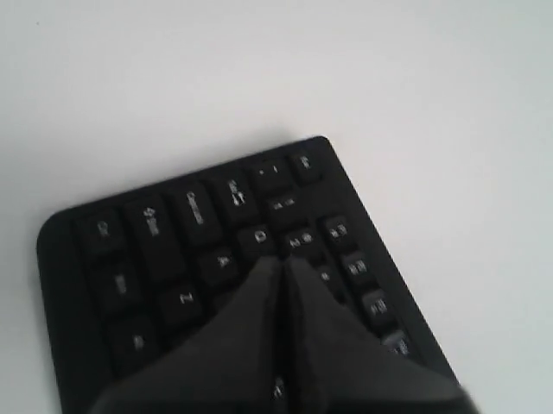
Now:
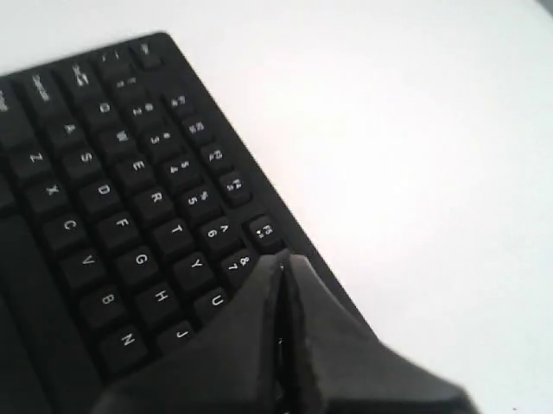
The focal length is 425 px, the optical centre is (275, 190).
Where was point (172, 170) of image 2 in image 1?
hidden
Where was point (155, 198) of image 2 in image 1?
hidden
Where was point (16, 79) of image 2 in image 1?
[169, 193]
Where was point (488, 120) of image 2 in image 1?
out of view
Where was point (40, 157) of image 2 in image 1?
[194, 300]
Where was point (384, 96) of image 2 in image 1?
out of view
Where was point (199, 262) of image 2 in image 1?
out of view
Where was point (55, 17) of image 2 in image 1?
[201, 99]
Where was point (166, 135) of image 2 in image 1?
[326, 279]
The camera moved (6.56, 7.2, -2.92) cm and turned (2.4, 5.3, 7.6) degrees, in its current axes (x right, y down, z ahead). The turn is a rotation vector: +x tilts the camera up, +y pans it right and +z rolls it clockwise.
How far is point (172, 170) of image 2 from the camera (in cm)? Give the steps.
Same point in image 1: hidden, so can't triangulate
Estimated depth ~ 20.6 cm
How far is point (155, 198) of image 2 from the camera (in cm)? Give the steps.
Same point in image 1: hidden, so can't triangulate
Estimated depth ~ 19.8 cm
